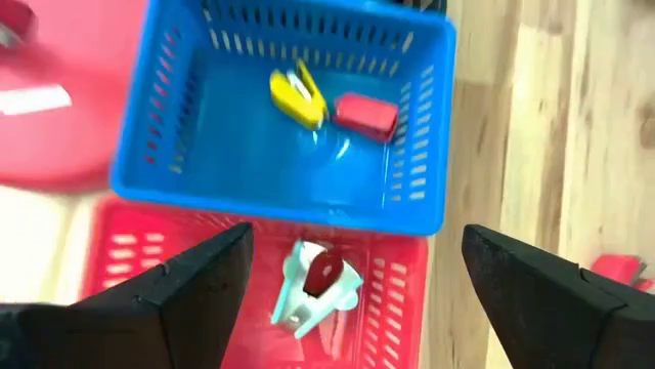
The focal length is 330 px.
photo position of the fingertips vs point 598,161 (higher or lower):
Lower.
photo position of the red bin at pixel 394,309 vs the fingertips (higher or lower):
Lower.
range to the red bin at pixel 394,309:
17.7 cm.
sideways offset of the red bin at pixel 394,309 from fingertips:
2.4 cm right.
